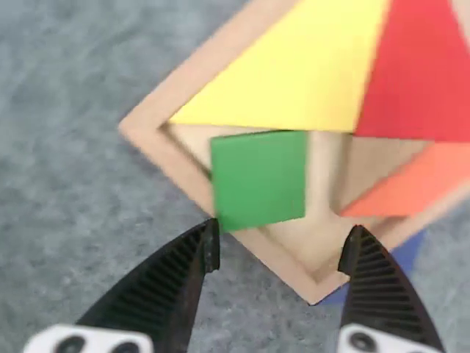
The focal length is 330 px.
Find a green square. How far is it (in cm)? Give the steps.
Location: (258, 179)
Edges: (212, 185), (305, 176)
Apparent size = sqrt((305 - 212)^2 + (185 - 176)^2) = 93 px
Physical size: about 3.7 cm
Depth = focal length * physical size / apparent size = 330 * 3.7 / 93 = 13.1 cm
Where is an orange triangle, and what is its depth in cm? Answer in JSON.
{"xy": [411, 187], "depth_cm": 14.3}
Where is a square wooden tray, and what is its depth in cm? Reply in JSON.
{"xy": [170, 151], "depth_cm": 12.4}
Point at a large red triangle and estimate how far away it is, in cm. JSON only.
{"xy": [429, 73], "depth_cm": 12.3}
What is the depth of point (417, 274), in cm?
17.4
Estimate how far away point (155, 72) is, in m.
0.113
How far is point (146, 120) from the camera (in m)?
0.116
